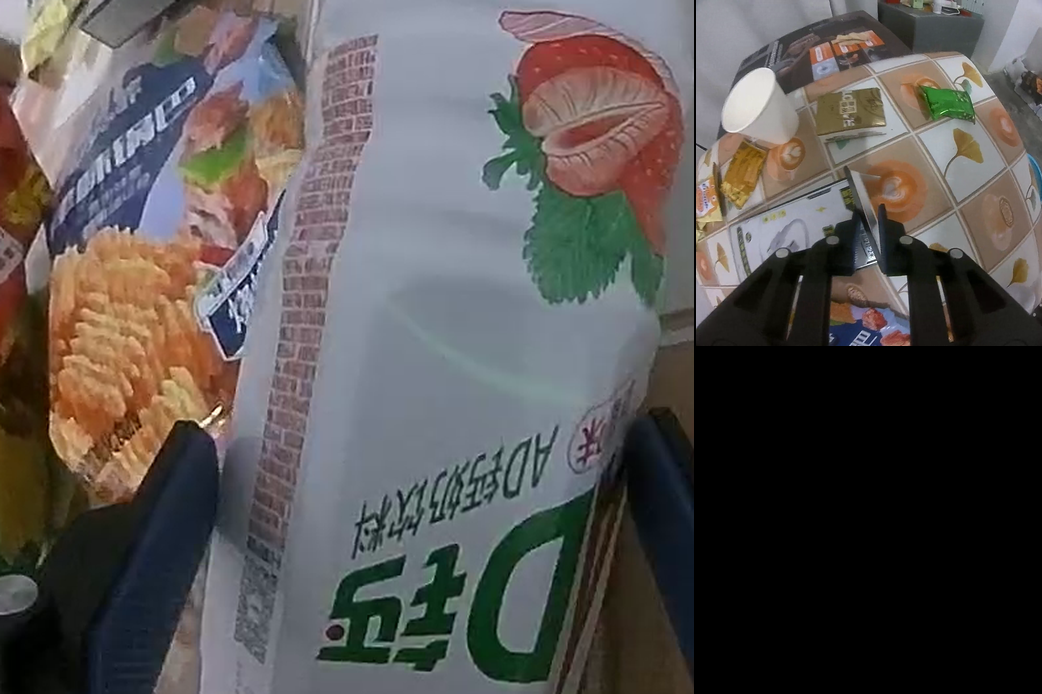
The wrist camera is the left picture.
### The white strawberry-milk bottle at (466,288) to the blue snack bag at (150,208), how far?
Roughly 17.1 cm.

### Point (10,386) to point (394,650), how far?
Roughly 23.7 cm.

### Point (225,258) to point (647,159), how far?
Roughly 13.3 cm.

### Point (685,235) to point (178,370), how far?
Roughly 14.0 cm.

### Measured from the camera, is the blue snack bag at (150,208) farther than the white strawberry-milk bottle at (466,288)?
yes

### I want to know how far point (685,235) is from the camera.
The camera is 13.0 cm from point (685,235).

